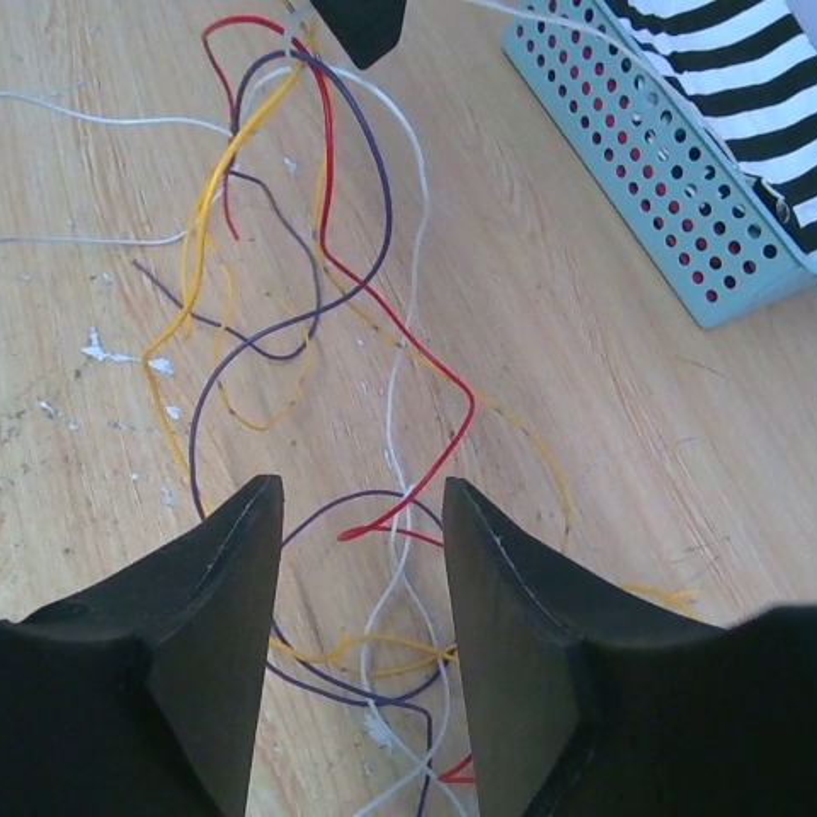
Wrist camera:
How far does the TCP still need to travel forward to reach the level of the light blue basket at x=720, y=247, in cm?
25.5 cm
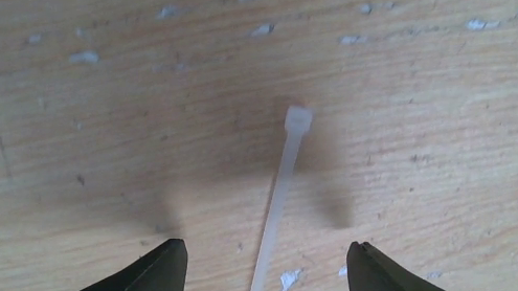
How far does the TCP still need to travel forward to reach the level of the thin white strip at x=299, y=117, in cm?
2.6 cm
